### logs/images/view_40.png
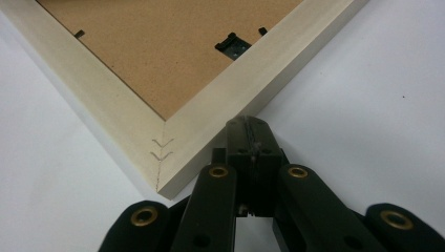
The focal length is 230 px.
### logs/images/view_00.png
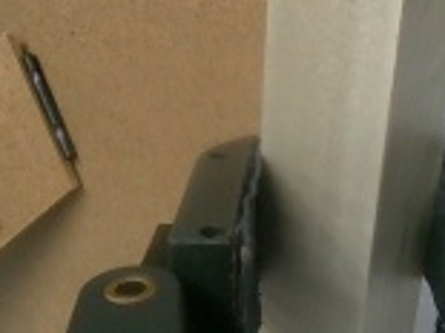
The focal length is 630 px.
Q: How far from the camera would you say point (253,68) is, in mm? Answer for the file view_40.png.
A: 126 millimetres
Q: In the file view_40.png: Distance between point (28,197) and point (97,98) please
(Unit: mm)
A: 71 millimetres
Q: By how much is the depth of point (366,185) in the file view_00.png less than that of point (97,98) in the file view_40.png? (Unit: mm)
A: 53 millimetres
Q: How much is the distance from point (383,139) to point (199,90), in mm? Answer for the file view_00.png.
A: 50 millimetres
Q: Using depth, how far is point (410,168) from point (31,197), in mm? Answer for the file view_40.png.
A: 209 millimetres
